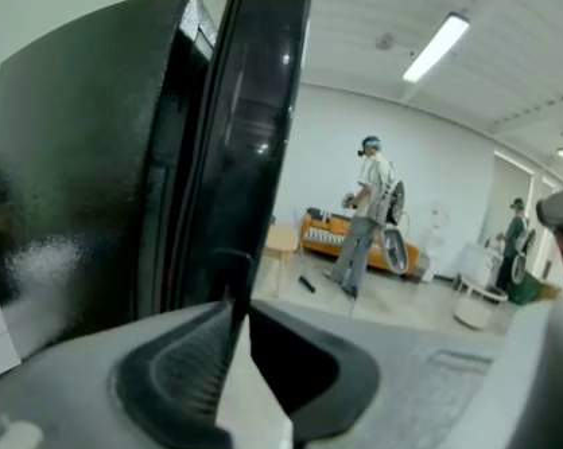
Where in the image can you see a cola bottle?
cola bottle not visible
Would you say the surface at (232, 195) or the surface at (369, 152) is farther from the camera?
the surface at (369, 152)
